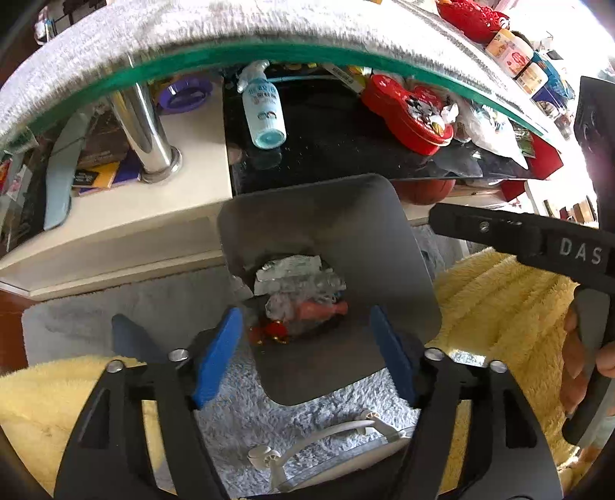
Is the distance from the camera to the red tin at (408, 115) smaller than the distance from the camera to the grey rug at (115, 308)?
Yes
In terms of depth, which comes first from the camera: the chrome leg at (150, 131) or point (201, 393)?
point (201, 393)
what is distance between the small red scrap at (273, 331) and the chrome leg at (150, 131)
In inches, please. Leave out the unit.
12.9
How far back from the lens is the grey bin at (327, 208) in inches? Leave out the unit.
9.1
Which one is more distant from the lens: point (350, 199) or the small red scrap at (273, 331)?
small red scrap at (273, 331)
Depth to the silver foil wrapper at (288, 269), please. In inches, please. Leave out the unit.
16.3
